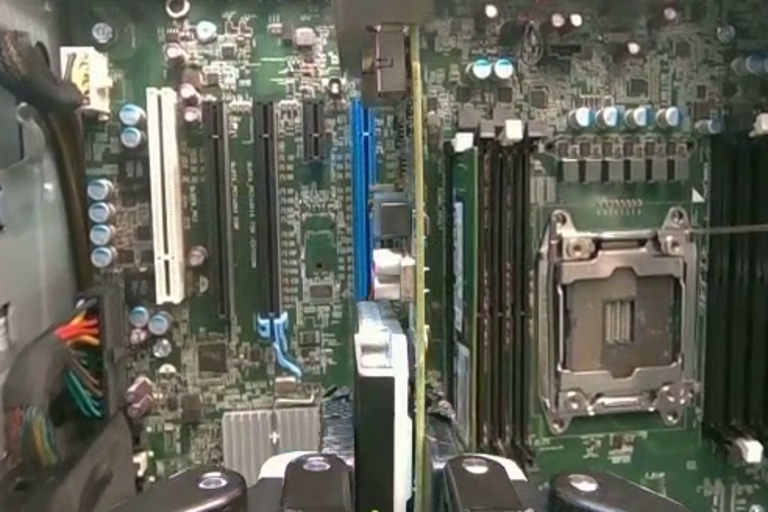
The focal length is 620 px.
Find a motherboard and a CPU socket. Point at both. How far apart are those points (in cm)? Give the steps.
Motherboard: at (603, 128), depth ≈ 27.2 cm
CPU socket: at (614, 291), depth ≈ 27.6 cm
Difference in the image plane ≈ 7.3 cm
Depth difference = 27.6 - 27.2 = 0.4 cm
Total distance = √(difference in the image plane² + depth difference²) = √(7.3² + 0.4²) = 7.3 cm
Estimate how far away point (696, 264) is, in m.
0.280
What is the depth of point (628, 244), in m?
0.274
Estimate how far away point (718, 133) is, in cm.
27.3
